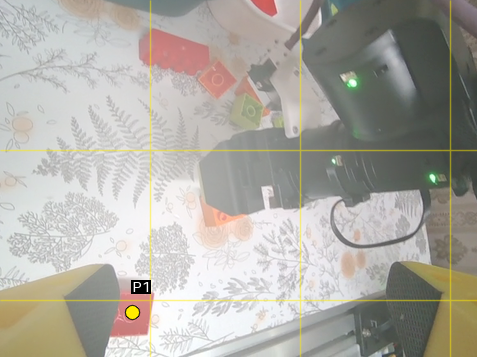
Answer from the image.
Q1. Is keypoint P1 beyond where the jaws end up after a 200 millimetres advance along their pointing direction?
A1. no

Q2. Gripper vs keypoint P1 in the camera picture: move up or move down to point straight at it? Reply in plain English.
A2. Down, as the camera sees it.

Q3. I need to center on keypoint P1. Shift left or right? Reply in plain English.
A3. Confirmed: left.

